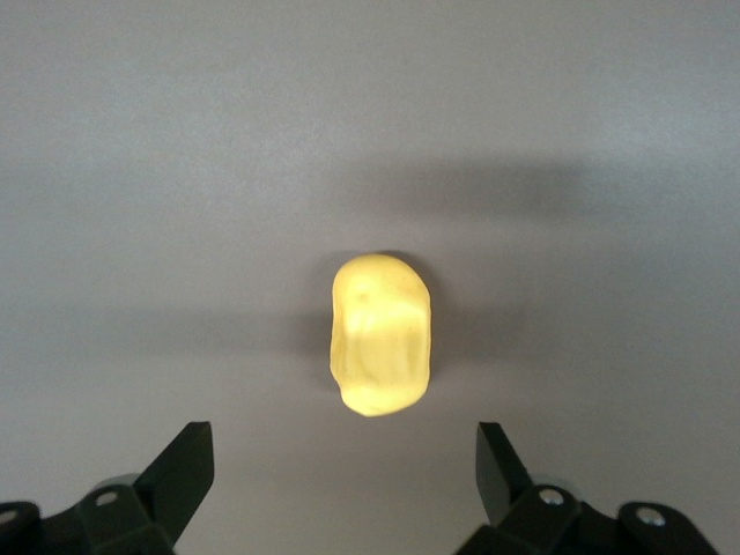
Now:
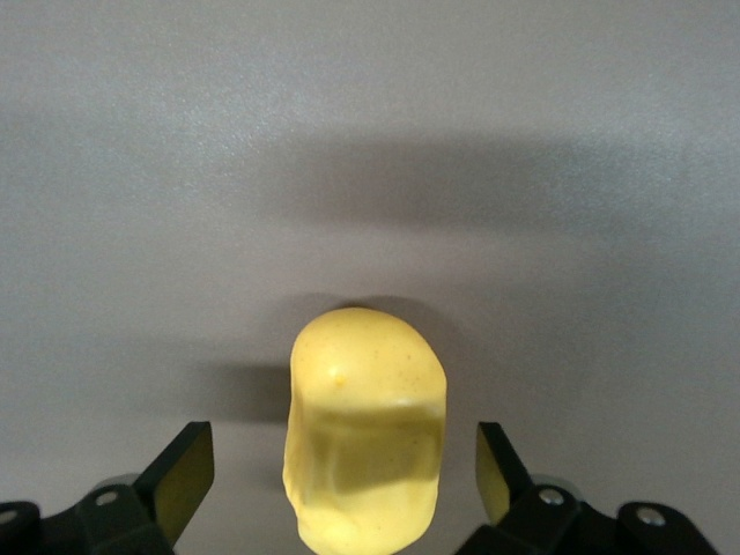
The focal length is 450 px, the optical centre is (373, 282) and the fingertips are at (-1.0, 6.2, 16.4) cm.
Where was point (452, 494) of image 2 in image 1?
[445, 391]
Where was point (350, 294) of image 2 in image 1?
[371, 249]
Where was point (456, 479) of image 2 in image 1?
[447, 380]
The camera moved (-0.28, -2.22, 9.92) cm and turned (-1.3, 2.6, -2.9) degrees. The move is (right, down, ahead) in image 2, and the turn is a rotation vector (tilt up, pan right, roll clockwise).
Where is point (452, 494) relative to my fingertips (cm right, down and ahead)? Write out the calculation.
Match in image 1: (445, 391)
Lens distortion: small
Without the rotation = (445, 391) rotated by (1.3, -2.6, 2.9) degrees = (419, 383)
Parallax in y = 383 - 494 = -111 px
Pixels from centre = 383 - 282 = 101 px
Depth = (focal length * move down - pixels from centre * move ahead) / parallax = (450 * (-2.22) - 101 * 9.92) / (-111) = (-999 - 1001.92) / (-111) = -2000.92 / (-111) = 18.0 cm
Right of the camera = (x - centre x) * depth / focal length = (452 - 373) * 18.0 / 450 = 3.2 cm
Down from the camera = (y - centre y) * depth / focal length = (494 - 282) * 18.0 / 450 = 8.5 cm
From the fingertips = (right, down, depth) - fingertips = (3.2, 8.5, 18.0) - (-1.0, 6.2, 16.4) = (4.2, 2.3, 1.6) cm
Is that point where the fingertips would close? no
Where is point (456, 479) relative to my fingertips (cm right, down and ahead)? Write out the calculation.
Match in image 1: (447, 380)
Lens distortion: small
Without the rotation = (447, 380) rotated by (1.3, -2.6, 2.9) degrees = (421, 372)
Parallax in y = 372 - 479 = -107 px
Pixels from centre = 372 - 282 = 90 px
Depth = (focal length * move down - pixels from centre * move ahead) / parallax = (450 * (-2.22) - 90 * 9.92) / (-107) = (-999 - 892.8) / (-107) = -1891.8 / (-107) = 17.7 cm
Right of the camera = (x - centre x) * depth / focal length = (456 - 373) * 17.7 / 450 = 3.3 cm
Down from the camera = (y - centre y) * depth / focal length = (479 - 282) * 17.7 / 450 = 7.7 cm
From the fingertips = (right, down, depth) - fingertips = (3.3, 7.7, 17.7) - (-1.0, 6.2, 16.4) = (4.3, 1.5, 1.3) cm
Is that point where the fingertips would close? maybe
